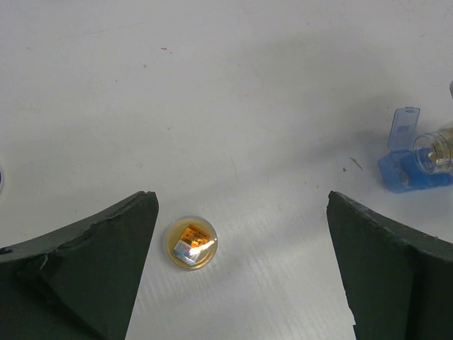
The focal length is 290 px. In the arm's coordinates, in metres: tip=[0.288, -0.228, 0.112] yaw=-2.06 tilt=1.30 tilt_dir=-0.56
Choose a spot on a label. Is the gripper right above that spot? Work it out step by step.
Label: at (191, 243)
Going straight down, the gripper lands at: (215, 228)
Gap right in the picture ≈ -0.017 m
Gap up in the picture ≈ -0.011 m
Picture right, in the arm's axes = (cos(yaw), sin(yaw)) = (cos(-2.06), sin(-2.06)) = (-0.470, -0.883)
Picture up, in the arm's axes = (-sin(yaw), cos(yaw)) = (0.883, -0.470)
Move = gap right · picture right + gap up · picture up = -0.017 · (-0.470, -0.883) + (-0.011) · (0.883, -0.470) = (-0.002, 0.020) m
New position = tip + move = (0.288, -0.228) + (-0.002, 0.020) = (0.286, -0.208) m
Length of the move = √((-0.002)² + 0.020²) = 0.02010 m
Lined up (within 0.02 m)? 0.02010 ≥ 0.02, so no
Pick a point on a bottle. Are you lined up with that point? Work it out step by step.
Bottle: at (449, 150)
Going straight down, the gripper lands at: (215, 228)
Gap right in the picture ≈ 0.187 m
Gap up in the picture ≈ 0.067 m
Picture right, in the arm's axes = (cos(yaw), sin(yaw)) = (cos(-2.06), sin(-2.06)) = (-0.470, -0.883)
Picture up, in the arm's axes = (-sin(yaw), cos(yaw)) = (0.883, -0.470)
Move = gap right · picture right + gap up · picture up = 0.187 · (-0.470, -0.883) + 0.067 · (0.883, -0.470) = (-0.029, -0.197) m
New position = tip + move = (0.288, -0.228) + (-0.029, -0.197) = (0.259, -0.425) m
Length of the move = √((-0.029)² + (-0.197)²) = 0.199 m
Lined up (within 0.02 m)? 0.199 ≥ 0.02, so no
